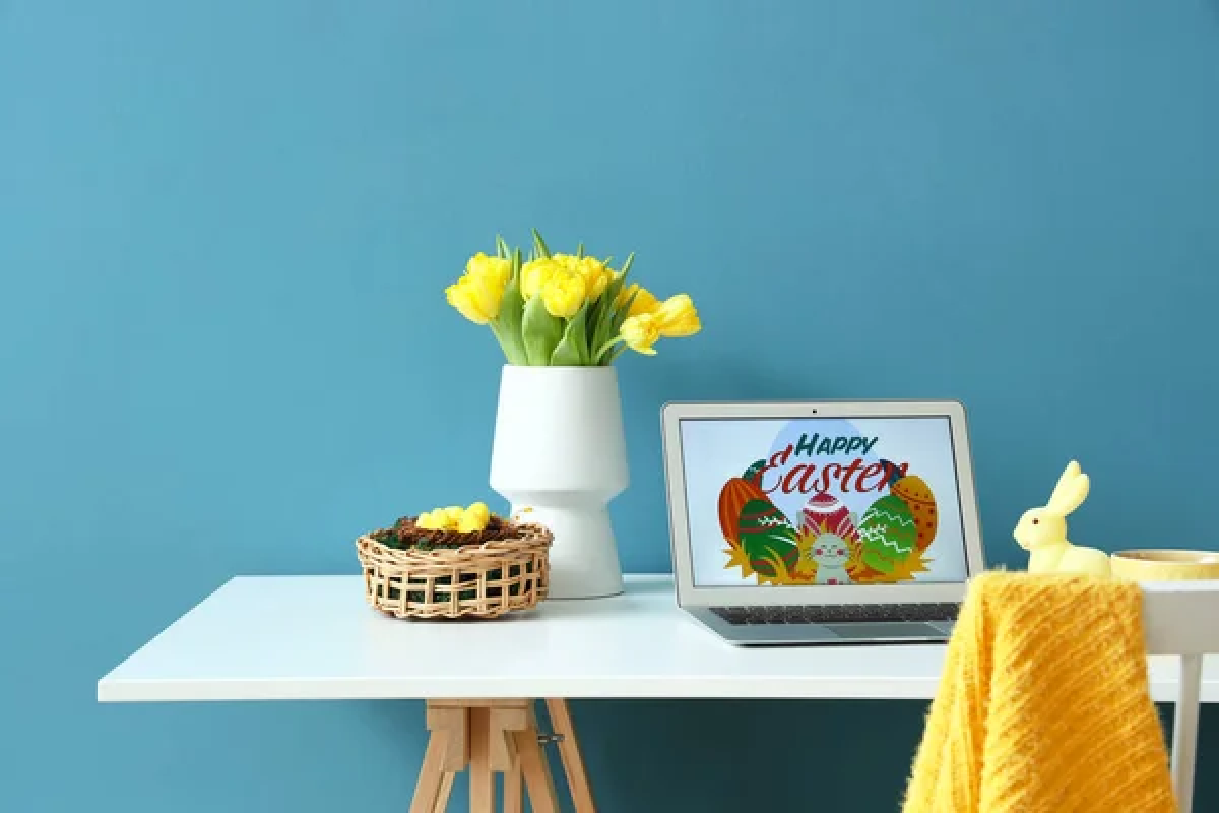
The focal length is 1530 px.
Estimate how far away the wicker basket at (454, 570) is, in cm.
144.0
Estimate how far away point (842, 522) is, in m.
1.573
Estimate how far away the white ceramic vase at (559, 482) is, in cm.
158.8
